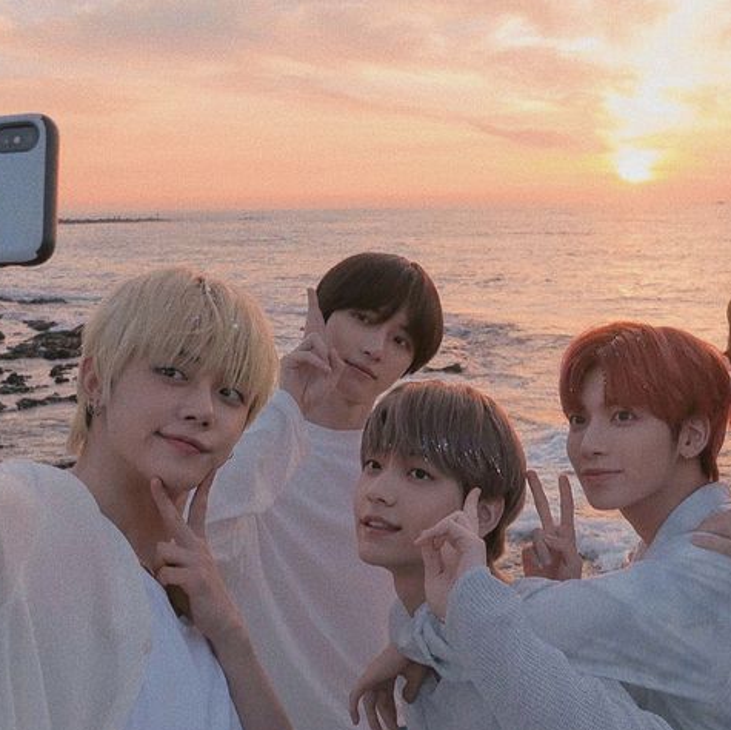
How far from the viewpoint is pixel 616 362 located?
2.20 meters

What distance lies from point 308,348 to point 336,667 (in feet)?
3.25

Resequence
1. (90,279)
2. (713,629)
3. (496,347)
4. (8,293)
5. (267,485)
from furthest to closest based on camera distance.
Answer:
(90,279), (8,293), (496,347), (267,485), (713,629)

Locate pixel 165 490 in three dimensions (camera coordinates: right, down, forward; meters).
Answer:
(-0.41, 0.26, 1.98)

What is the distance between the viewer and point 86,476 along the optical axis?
78.6 inches

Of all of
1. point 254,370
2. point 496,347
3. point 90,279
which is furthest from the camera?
point 90,279

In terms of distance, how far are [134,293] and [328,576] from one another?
1.27 metres

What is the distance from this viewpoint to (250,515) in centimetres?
290

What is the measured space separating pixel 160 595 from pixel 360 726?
3.62ft

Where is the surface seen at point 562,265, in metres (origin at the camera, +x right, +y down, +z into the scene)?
(9.92, -4.98, 48.53)

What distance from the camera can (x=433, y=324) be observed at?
340cm

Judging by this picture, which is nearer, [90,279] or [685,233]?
[90,279]

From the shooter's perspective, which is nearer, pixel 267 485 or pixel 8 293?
pixel 267 485

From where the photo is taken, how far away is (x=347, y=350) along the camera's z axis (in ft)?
10.6

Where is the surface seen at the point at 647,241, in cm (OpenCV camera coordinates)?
(1905, -835, 6522)

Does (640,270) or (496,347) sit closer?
(496,347)

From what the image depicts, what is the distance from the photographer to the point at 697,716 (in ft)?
5.98

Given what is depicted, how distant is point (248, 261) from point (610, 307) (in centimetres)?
3093

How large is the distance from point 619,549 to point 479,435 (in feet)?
25.8

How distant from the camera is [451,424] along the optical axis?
226cm

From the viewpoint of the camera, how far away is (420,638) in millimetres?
1921

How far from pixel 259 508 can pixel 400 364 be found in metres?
0.76

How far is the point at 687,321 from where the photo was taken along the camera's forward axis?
29.3m
